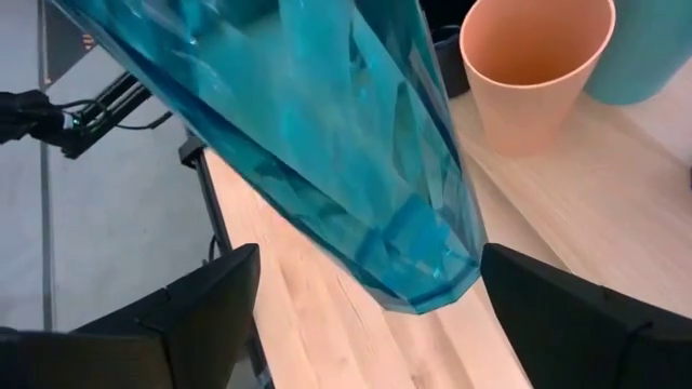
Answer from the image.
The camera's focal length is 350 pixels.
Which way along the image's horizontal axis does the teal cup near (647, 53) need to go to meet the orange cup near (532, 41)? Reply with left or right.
left
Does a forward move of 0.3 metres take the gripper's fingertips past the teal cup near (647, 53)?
yes
